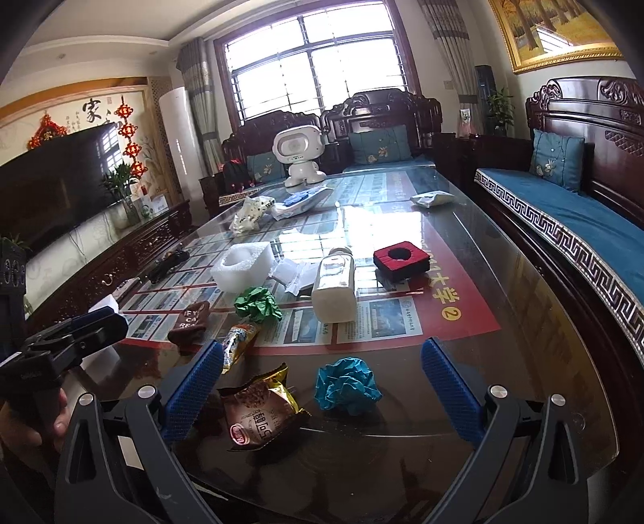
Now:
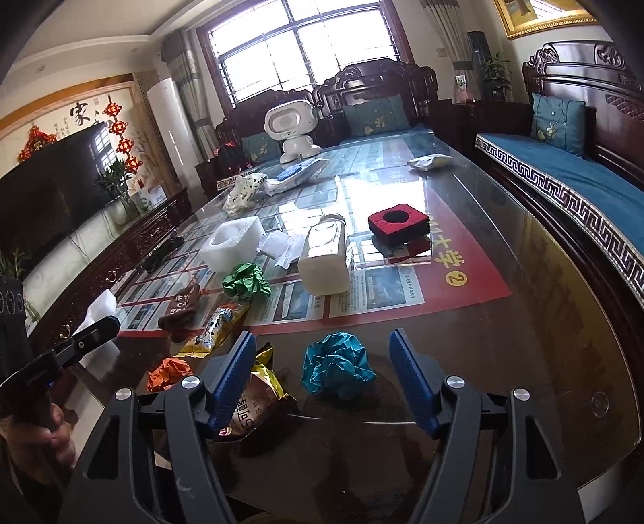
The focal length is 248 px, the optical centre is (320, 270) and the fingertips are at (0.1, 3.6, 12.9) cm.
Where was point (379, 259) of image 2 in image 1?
[381, 291]
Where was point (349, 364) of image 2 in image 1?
[360, 384]
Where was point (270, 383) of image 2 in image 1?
[287, 399]
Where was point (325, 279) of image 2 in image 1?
[336, 309]
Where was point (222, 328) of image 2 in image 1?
[237, 347]
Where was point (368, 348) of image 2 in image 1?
[374, 372]
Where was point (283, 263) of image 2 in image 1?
[293, 289]
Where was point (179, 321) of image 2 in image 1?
[188, 336]
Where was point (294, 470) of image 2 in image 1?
[305, 477]
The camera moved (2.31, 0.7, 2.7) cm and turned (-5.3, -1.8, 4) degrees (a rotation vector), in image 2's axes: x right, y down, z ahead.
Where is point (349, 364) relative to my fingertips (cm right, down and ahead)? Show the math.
In image 1: (360, 384)
Lens distortion: too large to triangulate
Estimated depth: about 15.7 cm
Right of the camera: about 1.9 cm
Down from the camera: about 6.3 cm
From the fingertips = (right, down, depth) - fingertips = (1.9, 6.3, 15.7) - (0.1, 3.6, 12.9) = (1.8, 2.7, 2.8) cm
Between the fingers? no
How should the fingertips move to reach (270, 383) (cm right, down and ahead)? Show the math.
In image 1: (287, 399)
Lens distortion: large, but it has little effect on this depth
With the camera's turn undone = (287, 399) rotated by (5.3, 1.8, -4) degrees = (304, 372)
Disparity in x = 304 - 270 = 34 px
Pixels from centre = 304 - 320 = -16 px
Depth = (focal length * move right - pixels from centre * move ahead) / disparity = (248 * 2.31 - (-16) * 2.7) / 34 = (572.88 - (-43.2)) / 34 = 616.08 / 34 = 18.1 cm
Right of the camera: about -4.0 cm
Down from the camera: about 9.0 cm
From the fingertips = (right, down, depth) - fingertips = (-4.0, 9.0, 18.1) - (0.1, 3.6, 12.9) = (-4.1, 5.4, 5.2) cm
Between the fingers? no
